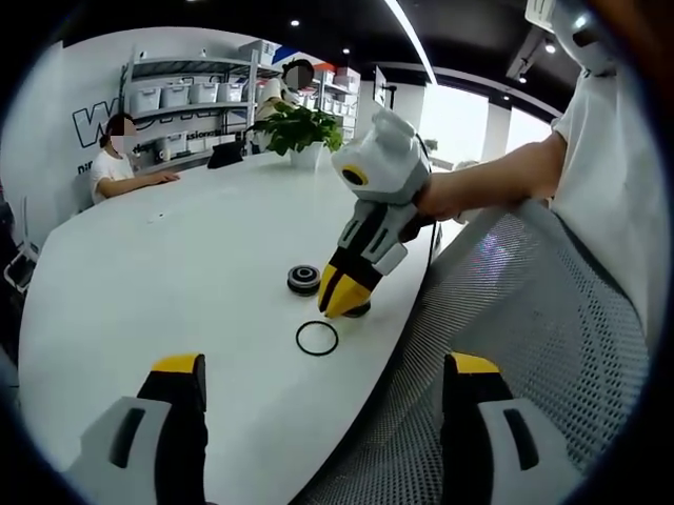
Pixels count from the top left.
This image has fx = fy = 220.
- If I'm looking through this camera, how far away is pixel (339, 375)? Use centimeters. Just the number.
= 18.7
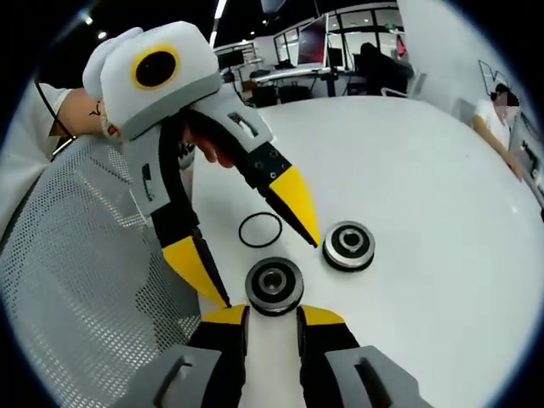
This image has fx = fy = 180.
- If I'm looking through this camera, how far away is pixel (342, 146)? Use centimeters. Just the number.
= 25.1
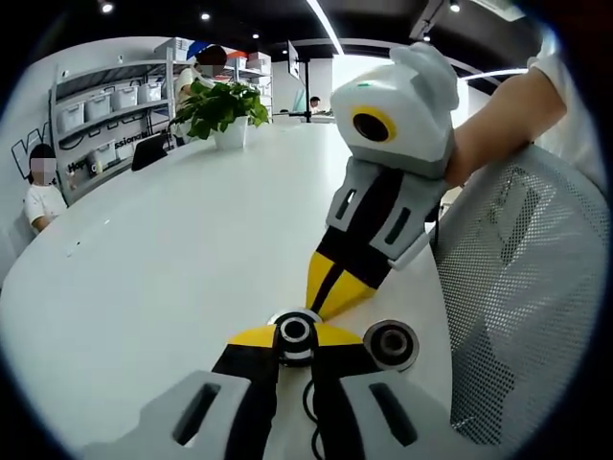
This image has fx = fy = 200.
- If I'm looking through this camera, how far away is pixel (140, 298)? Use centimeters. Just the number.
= 15.4
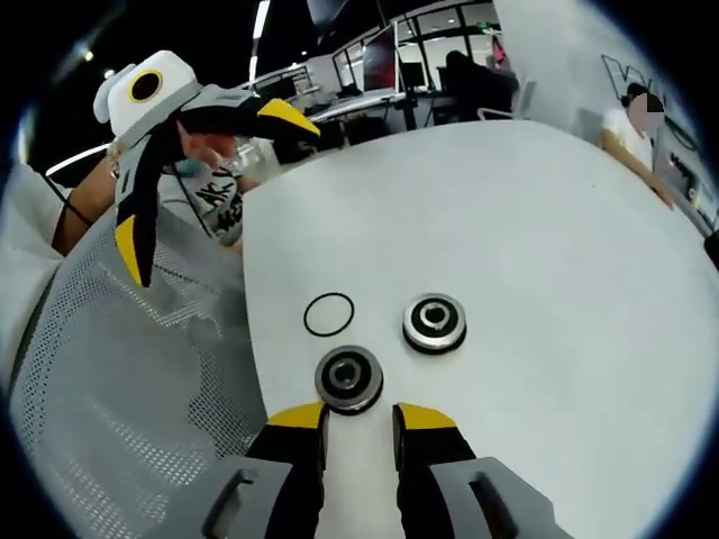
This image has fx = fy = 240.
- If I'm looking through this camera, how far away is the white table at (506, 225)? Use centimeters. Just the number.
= 21.2
